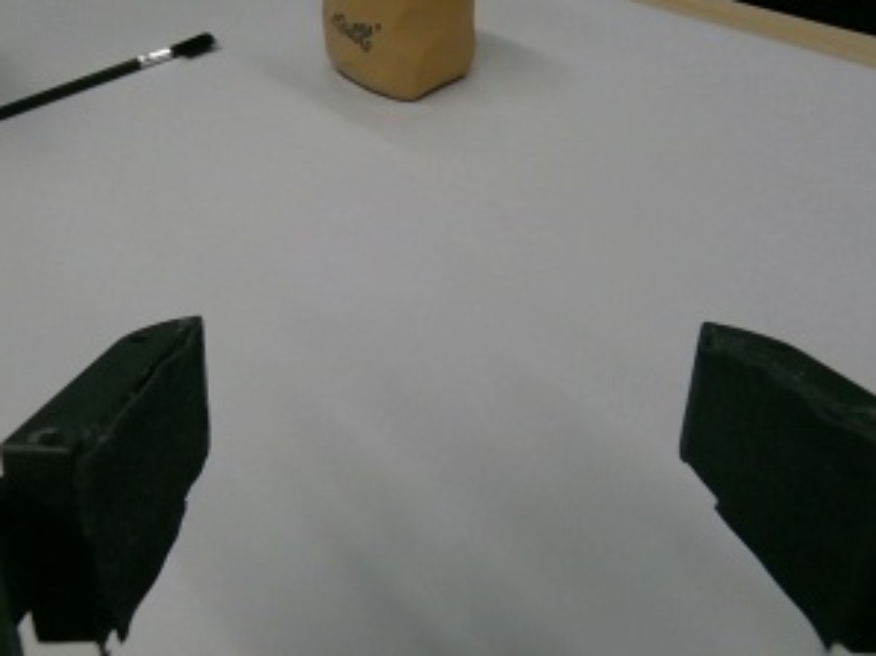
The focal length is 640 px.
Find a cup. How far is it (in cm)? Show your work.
Location: (402, 24)
Endpoints: (323, 27), (473, 27)
Span in pixels = 473 − 323 = 150 px
Actual span ≈ 7.9 cm
Depth = focal length × actual span ÷ span in pixels = 640 × 7.9 ÷ 150 = 33.7 cm
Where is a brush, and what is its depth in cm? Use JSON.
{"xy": [68, 92], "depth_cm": 36.2}
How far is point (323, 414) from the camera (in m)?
0.20
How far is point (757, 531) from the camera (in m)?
0.08
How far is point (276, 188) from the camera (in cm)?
28.9
